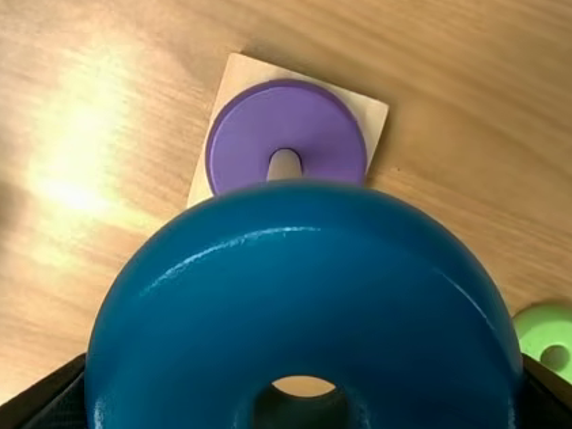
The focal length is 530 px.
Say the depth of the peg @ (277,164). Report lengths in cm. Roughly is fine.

23 centimeters

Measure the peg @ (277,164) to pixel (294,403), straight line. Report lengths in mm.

149 millimeters

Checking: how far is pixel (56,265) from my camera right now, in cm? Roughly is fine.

31 centimeters

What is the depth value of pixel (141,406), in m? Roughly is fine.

0.07 meters

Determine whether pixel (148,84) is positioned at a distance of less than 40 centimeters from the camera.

yes

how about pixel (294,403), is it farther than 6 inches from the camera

no

